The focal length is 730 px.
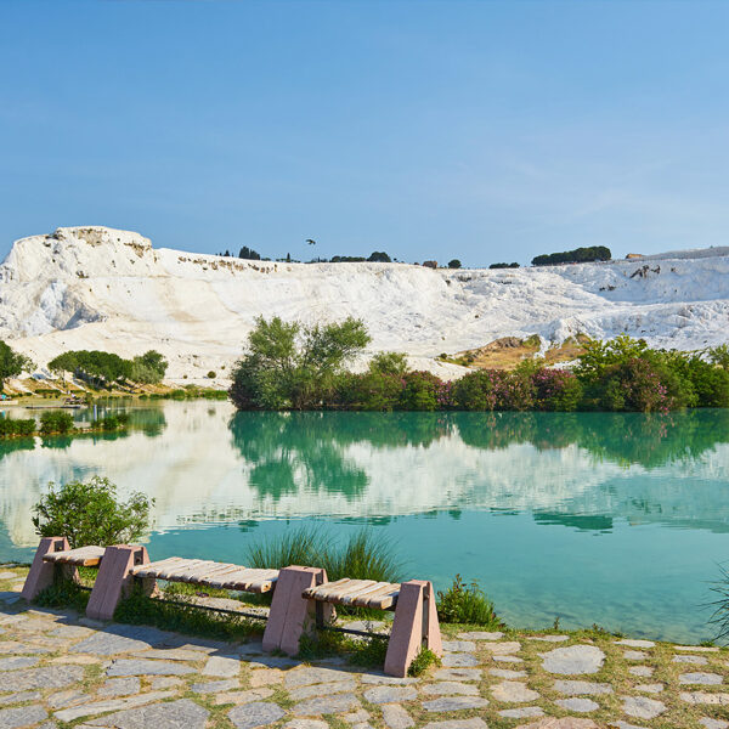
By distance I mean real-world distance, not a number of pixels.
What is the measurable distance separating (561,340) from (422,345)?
12.6m

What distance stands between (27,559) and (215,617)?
11.0 feet

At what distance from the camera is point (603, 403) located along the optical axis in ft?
106

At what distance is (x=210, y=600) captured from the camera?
5.20 m

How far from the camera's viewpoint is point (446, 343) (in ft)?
223

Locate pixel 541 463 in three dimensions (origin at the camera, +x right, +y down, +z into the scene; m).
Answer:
(3.67, 2.06, 15.16)

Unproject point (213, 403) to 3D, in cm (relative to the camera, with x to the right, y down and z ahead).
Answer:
(-864, 226, 4172)

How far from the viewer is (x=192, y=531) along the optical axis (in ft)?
28.1

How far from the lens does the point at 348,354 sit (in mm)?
34188

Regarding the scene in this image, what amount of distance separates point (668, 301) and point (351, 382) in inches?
2150

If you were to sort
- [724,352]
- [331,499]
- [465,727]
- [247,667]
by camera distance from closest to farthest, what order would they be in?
[465,727] → [247,667] → [331,499] → [724,352]

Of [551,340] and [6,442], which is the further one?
[551,340]

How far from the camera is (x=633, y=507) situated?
33.6 ft

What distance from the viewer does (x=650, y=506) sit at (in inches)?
407

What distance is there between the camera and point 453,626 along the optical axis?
4.91m

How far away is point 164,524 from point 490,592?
14.7ft

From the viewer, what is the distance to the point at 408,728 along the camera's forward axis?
10.5 ft

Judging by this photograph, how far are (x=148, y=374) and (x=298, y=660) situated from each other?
51.3m

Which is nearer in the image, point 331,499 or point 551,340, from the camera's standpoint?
point 331,499

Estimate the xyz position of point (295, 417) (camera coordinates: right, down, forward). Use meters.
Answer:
(-2.71, 2.09, 28.84)

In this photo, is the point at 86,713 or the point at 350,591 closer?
the point at 86,713

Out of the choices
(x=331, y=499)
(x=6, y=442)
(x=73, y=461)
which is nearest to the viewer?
(x=331, y=499)

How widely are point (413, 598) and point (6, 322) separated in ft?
266
